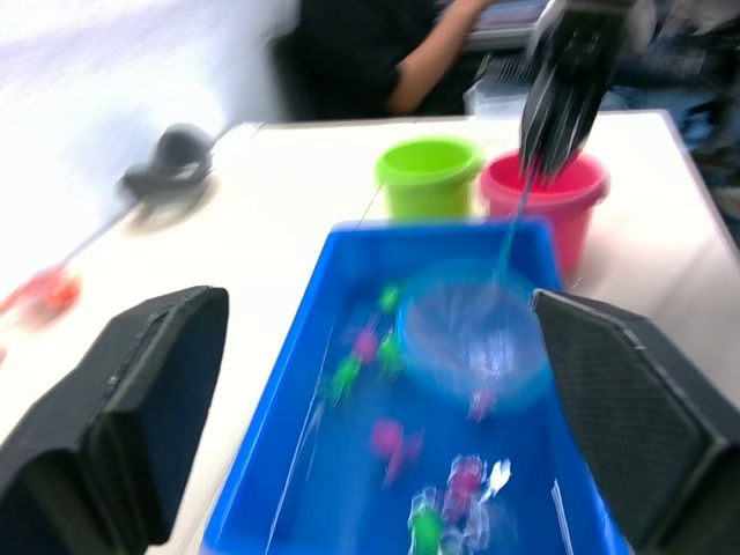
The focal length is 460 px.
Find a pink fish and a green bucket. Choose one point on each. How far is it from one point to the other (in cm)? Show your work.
Pink fish: pixel (397, 450), depth ≈ 29.9 cm
Green bucket: pixel (424, 190), depth ≈ 44.2 cm
Offset in the image plane ≈ 20.1 cm
Depth offset = 44.2 - 29.9 = 14.3 cm
Distance = √(offset in the image plane² + depth offset²) = √(20.1² + 14.3²) = 24.7 cm
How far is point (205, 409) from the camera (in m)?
0.08
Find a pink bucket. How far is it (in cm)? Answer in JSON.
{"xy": [567, 201], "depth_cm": 38.1}
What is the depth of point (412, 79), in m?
1.02
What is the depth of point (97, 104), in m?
0.67
